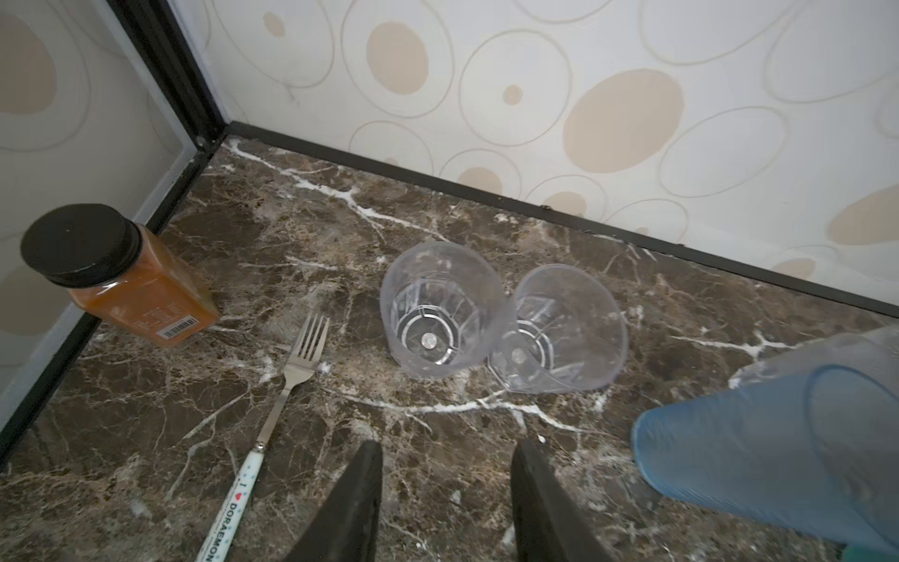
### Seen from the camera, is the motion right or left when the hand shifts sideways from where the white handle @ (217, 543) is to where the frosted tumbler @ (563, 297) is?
Right.

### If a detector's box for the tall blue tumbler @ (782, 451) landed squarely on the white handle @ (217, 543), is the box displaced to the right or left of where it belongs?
Left.

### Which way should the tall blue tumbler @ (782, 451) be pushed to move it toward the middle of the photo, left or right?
Left.

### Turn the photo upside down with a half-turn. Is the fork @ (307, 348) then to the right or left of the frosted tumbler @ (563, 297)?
Right.

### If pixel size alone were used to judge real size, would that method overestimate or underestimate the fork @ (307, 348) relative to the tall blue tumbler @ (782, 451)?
Underestimate.

